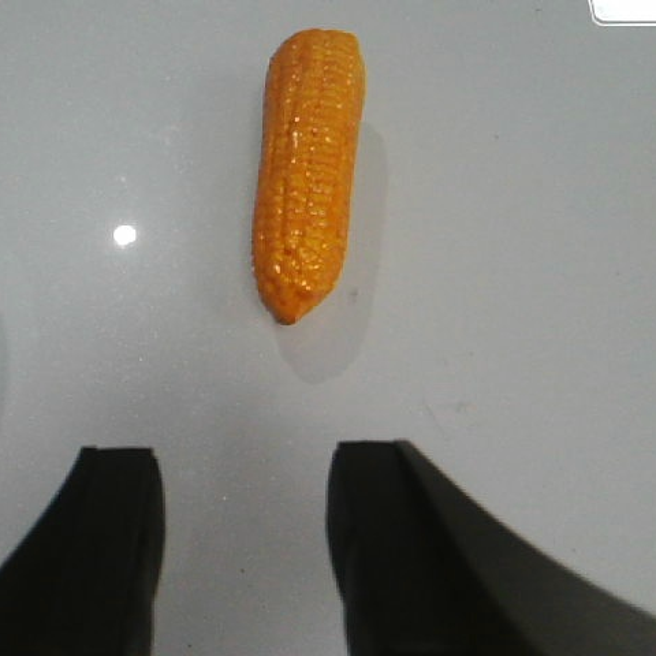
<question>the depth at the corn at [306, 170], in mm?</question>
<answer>267mm.</answer>
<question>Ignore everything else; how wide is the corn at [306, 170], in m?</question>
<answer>0.038m.</answer>
